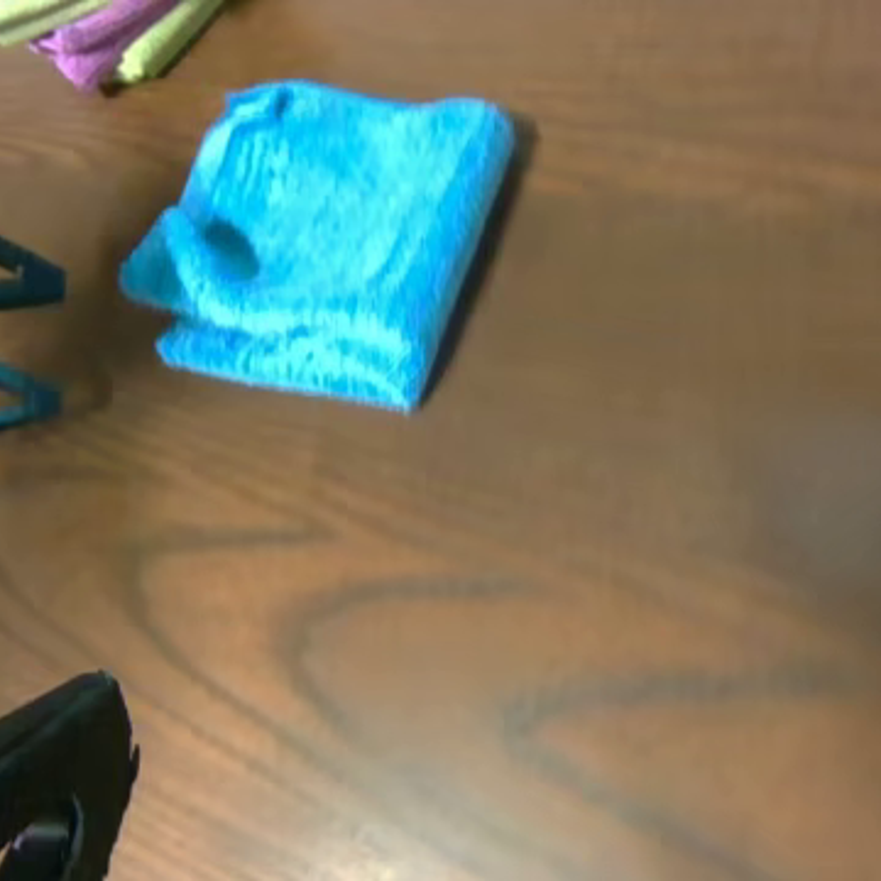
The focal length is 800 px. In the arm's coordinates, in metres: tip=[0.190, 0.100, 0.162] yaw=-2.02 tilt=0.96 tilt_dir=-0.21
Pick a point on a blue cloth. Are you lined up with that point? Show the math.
Blue cloth: pixel (304, 258)
Going straight down, the gripper lands at: (680, 807)
Offset right in the image: about -0.144 m
Offset up in the image: about 0.228 m
Image right, in the arm's axes = (cos(yaw), sin(yaw)) = (cos(-2.02), sin(-2.02)) = (-0.434, -0.901)
Image up, in the arm's axes = (-sin(yaw), cos(yaw)) = (0.901, -0.434)
Move = offset right * image right + offset up * image up = -0.144 * (-0.434, -0.901) + 0.228 * (0.901, -0.434) = (0.268, 0.031) m
New position = tip + move = (0.190, 0.100) + (0.268, 0.031) = (0.458, 0.131) m
Length of the move = sqrt(0.268^2 + 0.031^2) = 0.270 m
Lined up (within 0.02 m)? 0.270 >= 0.02, so no
